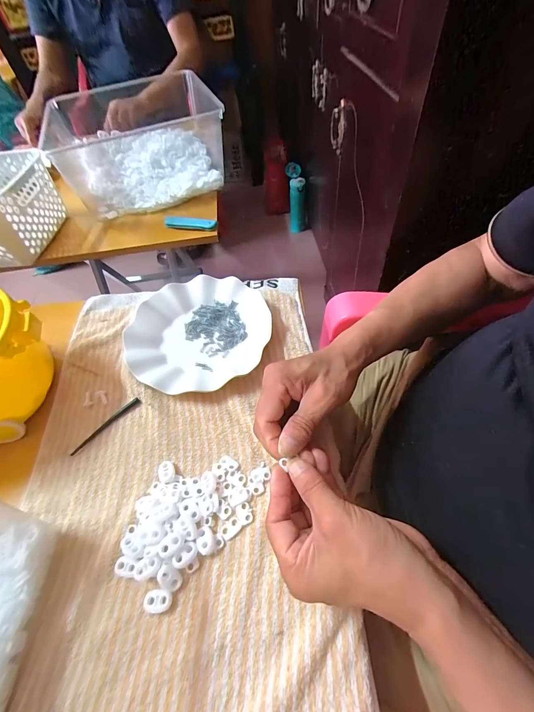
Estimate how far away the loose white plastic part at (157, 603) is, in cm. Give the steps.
Opposite edges: (143, 601), (172, 601)
Physical size parallel to the image plane ≈ 2.4 cm
Size in pixels = 172 - 143 = 29 px
Focal length ≈ 310 px
Depth = focal length · physical size / size in pixels = 310 · 2.4 / 29 = 25.7 cm
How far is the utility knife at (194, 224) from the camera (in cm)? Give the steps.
Opposite edges: (164, 221), (217, 225)
Physical size parallel to the image plane ≈ 9.8 cm
Size in pixels = √((217 - 164)² + (225 - 221)²) = 53 px
Depth = focal length · physical size / size in pixels = 310 · 9.8 / 53 = 57.3 cm
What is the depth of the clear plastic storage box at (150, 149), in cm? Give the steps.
Opposite edges: (39, 148), (223, 148)
Physical size parallel to the image plane ≈ 38.2 cm
Size in pixels = 223 - 39 = 184 px
Depth = focal length · physical size / size in pixels = 310 · 38.2 / 184 = 64.4 cm
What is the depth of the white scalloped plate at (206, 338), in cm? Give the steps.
Opposite edges: (122, 334), (272, 334)
Physical size parallel to the image plane ≈ 19.3 cm
Size in pixels = 272 - 122 = 150 px
Depth = focal length · physical size / size in pixels = 310 · 19.3 / 150 = 39.9 cm
